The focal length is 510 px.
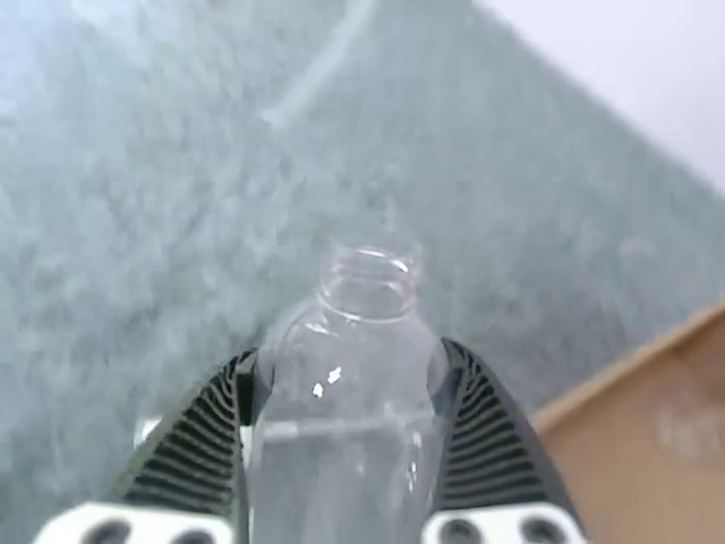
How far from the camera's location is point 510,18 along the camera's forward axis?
48.4 centimetres

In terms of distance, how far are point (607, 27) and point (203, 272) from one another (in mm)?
397

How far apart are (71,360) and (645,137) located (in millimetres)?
468

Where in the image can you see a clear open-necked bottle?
[346,391]

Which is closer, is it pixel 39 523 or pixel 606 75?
pixel 39 523

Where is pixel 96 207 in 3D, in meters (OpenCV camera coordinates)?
(-0.133, -0.031, 0.247)

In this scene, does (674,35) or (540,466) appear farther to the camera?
(674,35)

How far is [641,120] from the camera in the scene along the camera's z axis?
0.452 m

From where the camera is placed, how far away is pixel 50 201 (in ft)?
0.798

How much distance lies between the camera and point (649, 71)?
429mm

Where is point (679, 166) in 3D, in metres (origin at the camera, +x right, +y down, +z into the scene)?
(0.269, -0.094, 0.450)

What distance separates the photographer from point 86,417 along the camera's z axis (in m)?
0.198

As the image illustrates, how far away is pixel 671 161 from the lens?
1.483 feet

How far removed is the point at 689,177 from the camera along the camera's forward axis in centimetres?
44.8

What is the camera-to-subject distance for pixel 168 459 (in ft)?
0.285

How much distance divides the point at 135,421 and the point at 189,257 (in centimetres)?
7.9

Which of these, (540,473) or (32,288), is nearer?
(540,473)

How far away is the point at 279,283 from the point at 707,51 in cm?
38.2
